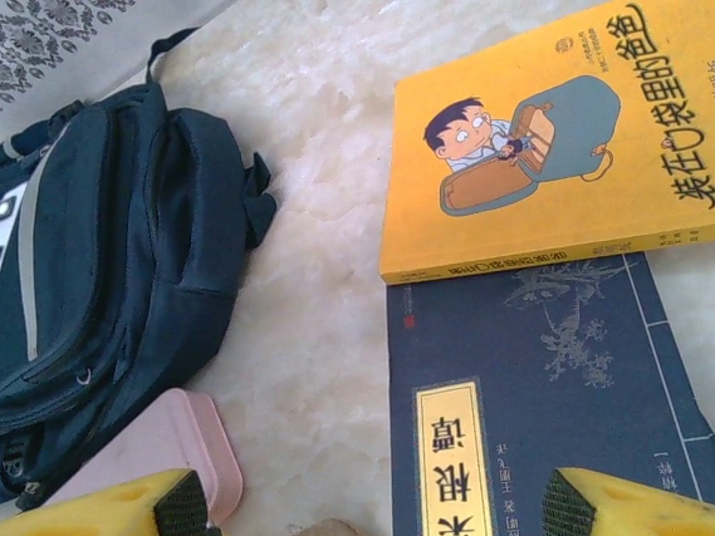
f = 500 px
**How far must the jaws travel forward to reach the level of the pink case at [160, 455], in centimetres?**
16.9

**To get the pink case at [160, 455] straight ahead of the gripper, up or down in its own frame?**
down

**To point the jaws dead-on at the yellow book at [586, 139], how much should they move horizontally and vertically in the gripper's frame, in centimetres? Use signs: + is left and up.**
-10.8, +4.1

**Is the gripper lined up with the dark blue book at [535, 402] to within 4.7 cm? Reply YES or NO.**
NO

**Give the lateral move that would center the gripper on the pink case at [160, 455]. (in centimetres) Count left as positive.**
+13.3

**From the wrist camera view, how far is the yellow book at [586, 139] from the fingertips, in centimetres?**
22.2

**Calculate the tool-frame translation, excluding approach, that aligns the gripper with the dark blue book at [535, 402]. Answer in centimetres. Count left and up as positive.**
-7.2, -6.0

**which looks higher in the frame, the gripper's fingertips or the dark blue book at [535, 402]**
the dark blue book at [535, 402]

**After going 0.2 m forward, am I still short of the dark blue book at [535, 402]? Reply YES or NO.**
NO

